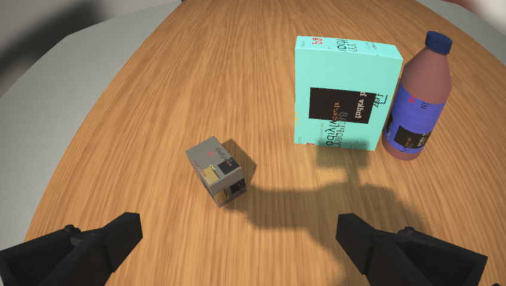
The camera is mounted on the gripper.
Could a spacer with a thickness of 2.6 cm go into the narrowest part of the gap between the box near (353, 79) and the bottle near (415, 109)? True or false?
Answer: False
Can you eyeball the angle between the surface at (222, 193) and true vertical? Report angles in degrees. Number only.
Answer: 0
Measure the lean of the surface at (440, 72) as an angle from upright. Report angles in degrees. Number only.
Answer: 30
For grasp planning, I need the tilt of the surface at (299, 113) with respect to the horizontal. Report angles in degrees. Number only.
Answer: 90
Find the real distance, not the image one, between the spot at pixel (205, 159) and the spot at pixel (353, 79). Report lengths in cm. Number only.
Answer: 18.0
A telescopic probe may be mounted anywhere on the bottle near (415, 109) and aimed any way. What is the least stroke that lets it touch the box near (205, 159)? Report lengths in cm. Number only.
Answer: 19.5
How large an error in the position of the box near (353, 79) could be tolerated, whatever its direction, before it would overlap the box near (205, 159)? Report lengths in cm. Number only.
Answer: 9.2
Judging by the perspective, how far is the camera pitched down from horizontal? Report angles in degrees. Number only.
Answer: 47
